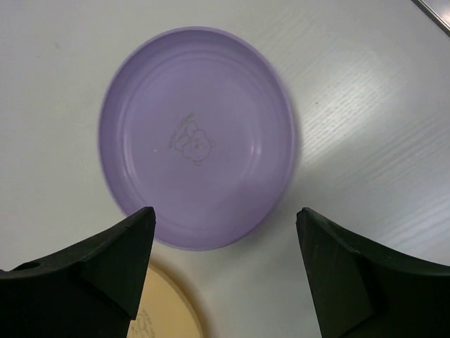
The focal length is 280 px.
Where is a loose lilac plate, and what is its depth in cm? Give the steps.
Pixel: (197, 134)
Opposite edges: (118, 71), (276, 202)
Apparent size = √((276 − 118)² + (202 − 71)²) = 205 px
Actual size ≈ 19.4 cm
Distance from the camera = focal length × actual size ÷ apparent size = 280 × 19.4 ÷ 205 = 26.5 cm
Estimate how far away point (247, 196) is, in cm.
25.2
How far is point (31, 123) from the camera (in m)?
0.350
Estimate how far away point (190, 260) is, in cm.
28.5
